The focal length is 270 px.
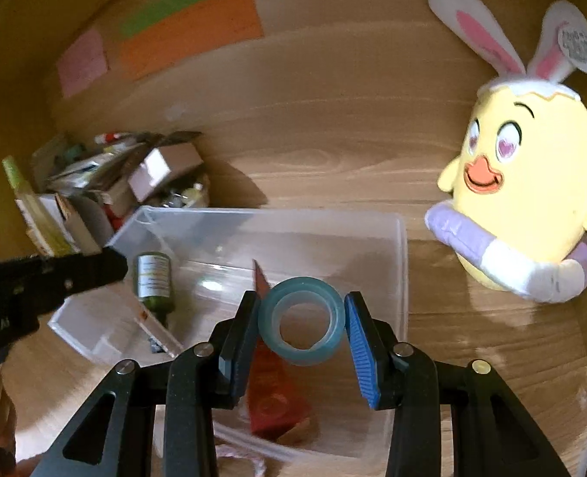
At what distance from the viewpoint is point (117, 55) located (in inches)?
9.59

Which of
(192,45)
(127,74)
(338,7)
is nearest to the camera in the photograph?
(338,7)

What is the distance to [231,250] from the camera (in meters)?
0.257

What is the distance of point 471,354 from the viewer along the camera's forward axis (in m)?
0.157

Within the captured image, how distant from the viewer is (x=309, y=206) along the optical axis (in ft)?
1.134

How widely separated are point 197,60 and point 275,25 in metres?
0.101

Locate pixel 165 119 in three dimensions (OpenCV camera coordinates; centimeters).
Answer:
(-17.4, -15.9, 30.5)

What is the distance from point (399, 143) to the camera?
0.863ft

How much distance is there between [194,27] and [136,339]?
13.47 inches

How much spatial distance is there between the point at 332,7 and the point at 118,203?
13.21 inches

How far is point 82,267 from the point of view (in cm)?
11.0

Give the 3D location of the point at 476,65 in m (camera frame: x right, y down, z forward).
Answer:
(0.181, -0.172, 0.177)

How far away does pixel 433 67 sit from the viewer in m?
0.196

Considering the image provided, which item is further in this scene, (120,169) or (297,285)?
(120,169)

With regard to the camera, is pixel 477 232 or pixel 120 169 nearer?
pixel 477 232

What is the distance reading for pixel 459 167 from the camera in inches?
7.75

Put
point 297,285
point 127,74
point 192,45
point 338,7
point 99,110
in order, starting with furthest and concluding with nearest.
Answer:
point 99,110 > point 127,74 > point 192,45 > point 338,7 > point 297,285

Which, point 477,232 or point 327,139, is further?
point 327,139

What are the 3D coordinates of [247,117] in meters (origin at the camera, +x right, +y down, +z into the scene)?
(-0.054, -0.141, 0.285)

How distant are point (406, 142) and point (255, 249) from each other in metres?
0.196

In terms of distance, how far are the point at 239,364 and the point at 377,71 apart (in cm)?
26.8

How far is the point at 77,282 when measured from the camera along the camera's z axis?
0.349 feet

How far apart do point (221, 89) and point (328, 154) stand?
14.8 cm
